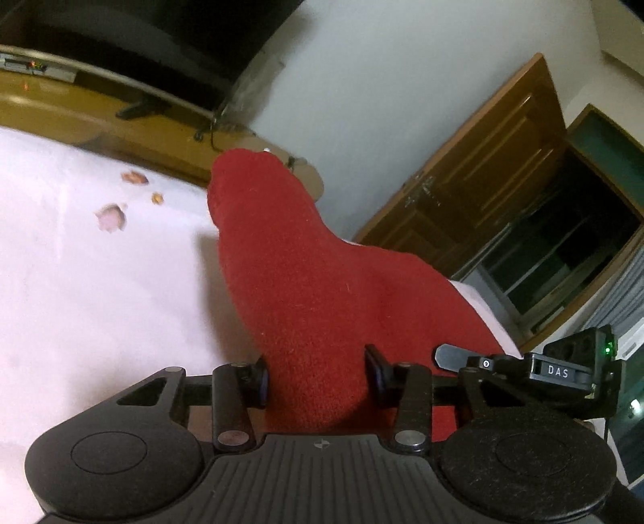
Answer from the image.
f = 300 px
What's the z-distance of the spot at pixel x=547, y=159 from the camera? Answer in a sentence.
The camera sees the spot at pixel x=547, y=159 at a depth of 1.45 m.
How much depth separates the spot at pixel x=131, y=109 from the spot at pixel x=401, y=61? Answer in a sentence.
The range offset of the spot at pixel x=401, y=61 beyond the spot at pixel x=131, y=109 is 0.38 m.
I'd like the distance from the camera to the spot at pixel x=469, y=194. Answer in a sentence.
The distance from the camera to the spot at pixel x=469, y=194 is 1.43 m.
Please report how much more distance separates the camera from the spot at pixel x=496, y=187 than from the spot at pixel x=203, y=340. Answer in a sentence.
In this image, the spot at pixel x=496, y=187 is behind the spot at pixel x=203, y=340 by roughly 1.28 m.
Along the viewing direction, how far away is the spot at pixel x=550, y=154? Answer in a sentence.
The image puts the spot at pixel x=550, y=154 at a depth of 1.44 m.
